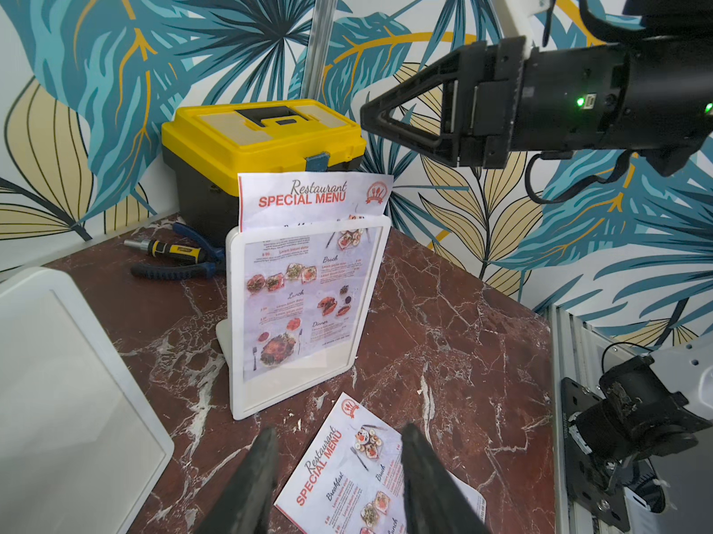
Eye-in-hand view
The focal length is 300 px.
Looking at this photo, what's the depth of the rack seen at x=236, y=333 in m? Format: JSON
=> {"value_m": 0.268}
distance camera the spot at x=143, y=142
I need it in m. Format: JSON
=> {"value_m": 0.461}
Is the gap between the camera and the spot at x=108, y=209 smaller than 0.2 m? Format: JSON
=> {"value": false}
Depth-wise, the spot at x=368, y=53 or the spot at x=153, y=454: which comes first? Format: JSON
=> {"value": "spot at x=153, y=454"}
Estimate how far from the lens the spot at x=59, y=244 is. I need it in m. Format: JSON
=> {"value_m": 0.420}
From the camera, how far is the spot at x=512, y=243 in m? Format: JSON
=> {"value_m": 0.708}
